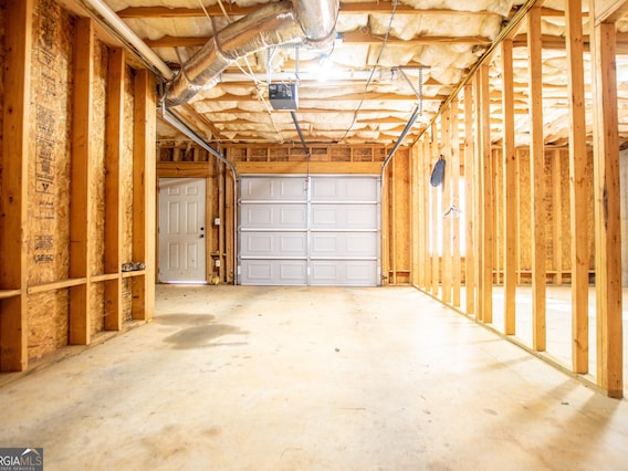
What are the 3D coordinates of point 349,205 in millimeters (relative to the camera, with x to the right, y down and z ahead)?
(819, -680, 6746)

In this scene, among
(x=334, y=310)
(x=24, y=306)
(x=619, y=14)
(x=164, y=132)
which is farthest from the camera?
(x=164, y=132)

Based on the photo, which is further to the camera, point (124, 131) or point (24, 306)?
point (124, 131)

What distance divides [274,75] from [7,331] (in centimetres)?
358

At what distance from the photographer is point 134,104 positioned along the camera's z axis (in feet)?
11.5

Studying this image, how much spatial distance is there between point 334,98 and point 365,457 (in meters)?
4.32

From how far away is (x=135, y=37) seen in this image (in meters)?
2.95

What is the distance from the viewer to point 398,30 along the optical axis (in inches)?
119

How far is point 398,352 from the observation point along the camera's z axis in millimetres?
2472

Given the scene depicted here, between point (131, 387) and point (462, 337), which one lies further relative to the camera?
point (462, 337)

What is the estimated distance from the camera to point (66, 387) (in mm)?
1973

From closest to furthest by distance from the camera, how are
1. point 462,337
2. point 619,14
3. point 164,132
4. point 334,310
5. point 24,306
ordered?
point 619,14, point 24,306, point 462,337, point 334,310, point 164,132

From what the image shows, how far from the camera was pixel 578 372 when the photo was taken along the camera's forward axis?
1.96 metres

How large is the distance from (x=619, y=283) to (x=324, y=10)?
8.69ft

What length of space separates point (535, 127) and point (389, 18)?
5.47 ft

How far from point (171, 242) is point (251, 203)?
1986 millimetres

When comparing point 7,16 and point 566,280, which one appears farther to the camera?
point 566,280

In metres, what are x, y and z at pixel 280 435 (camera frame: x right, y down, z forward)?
(-0.15, 0.92, 1.41)

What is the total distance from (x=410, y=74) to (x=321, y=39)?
1.71m

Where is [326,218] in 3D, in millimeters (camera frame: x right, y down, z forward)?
(300, -382, 6735)

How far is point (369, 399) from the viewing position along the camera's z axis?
5.63 feet

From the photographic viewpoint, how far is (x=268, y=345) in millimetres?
2684

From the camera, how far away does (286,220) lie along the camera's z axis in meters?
6.77
